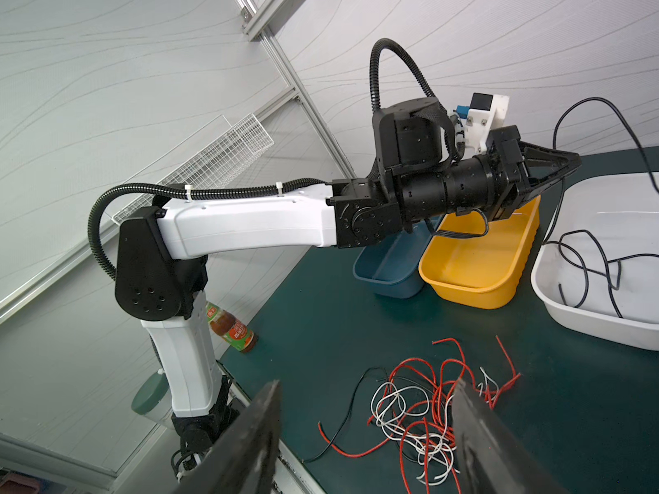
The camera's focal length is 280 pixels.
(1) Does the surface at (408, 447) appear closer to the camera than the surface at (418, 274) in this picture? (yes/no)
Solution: Yes.
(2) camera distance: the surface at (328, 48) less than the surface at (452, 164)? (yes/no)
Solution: No.
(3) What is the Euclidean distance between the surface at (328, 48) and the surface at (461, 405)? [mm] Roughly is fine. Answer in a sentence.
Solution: The 3D distance between the surface at (328, 48) and the surface at (461, 405) comes to 883 mm.
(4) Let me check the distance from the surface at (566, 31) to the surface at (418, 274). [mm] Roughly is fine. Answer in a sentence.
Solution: Taking depth into account, the surface at (566, 31) and the surface at (418, 274) are 481 mm apart.
